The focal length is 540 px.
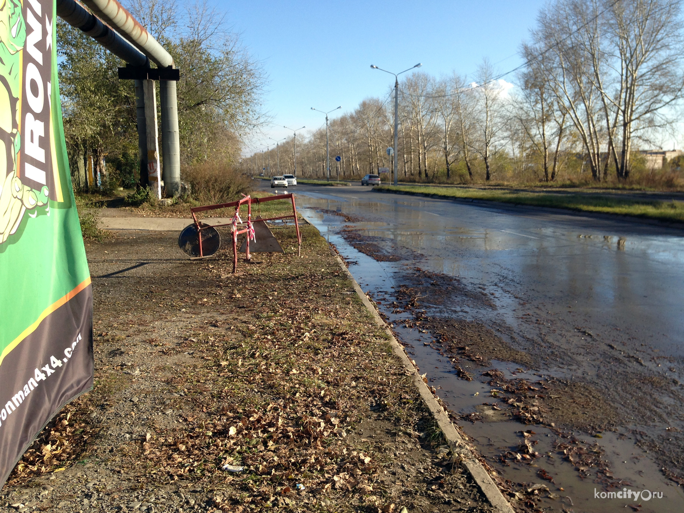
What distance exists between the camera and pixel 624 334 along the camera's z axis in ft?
19.0

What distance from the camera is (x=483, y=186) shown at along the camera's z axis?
51000 mm

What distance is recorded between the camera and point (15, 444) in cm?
254

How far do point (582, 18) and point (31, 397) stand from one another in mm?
47355

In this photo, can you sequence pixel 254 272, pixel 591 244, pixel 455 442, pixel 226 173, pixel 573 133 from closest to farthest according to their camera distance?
pixel 455 442
pixel 254 272
pixel 591 244
pixel 226 173
pixel 573 133

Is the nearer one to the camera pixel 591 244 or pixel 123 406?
pixel 123 406

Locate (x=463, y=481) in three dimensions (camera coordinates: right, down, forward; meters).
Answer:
(0.67, 1.23, 2.95)

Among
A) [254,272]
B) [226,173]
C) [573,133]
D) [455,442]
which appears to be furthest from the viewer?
[573,133]

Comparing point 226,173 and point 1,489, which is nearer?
point 1,489

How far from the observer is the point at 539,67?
46.9 m

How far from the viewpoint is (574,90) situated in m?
46.3

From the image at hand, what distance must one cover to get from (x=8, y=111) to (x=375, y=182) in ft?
200

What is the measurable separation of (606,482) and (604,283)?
5.81m

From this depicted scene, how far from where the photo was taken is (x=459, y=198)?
30.8 metres

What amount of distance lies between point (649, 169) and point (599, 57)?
953cm

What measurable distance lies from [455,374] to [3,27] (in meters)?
4.05

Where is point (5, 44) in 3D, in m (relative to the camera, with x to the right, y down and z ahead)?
(-1.53, -0.96, 2.45)

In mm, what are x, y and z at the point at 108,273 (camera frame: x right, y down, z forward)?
(-3809, 277, 8797)

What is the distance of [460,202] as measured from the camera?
2856 centimetres

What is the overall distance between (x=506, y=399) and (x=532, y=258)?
6.92 meters

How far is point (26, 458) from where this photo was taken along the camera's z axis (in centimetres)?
315

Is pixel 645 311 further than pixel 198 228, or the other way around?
pixel 198 228

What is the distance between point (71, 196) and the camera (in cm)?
311
